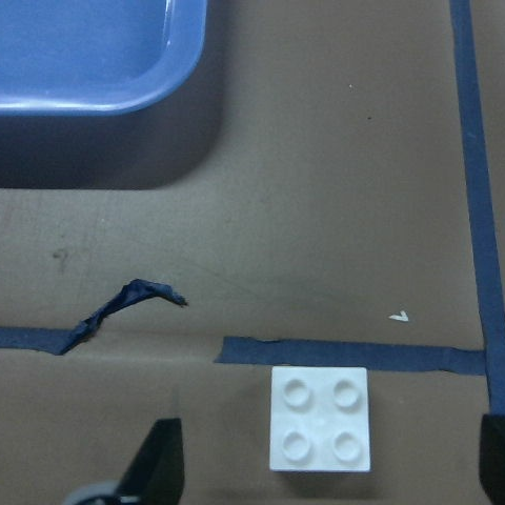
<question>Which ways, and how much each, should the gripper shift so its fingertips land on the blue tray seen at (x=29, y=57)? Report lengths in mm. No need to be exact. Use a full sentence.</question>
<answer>The fingertips will meet the blue tray seen at (x=29, y=57) after a gripper-frame move of 135 millimeters to the left, 141 millimeters up and 83 millimeters forward.</answer>
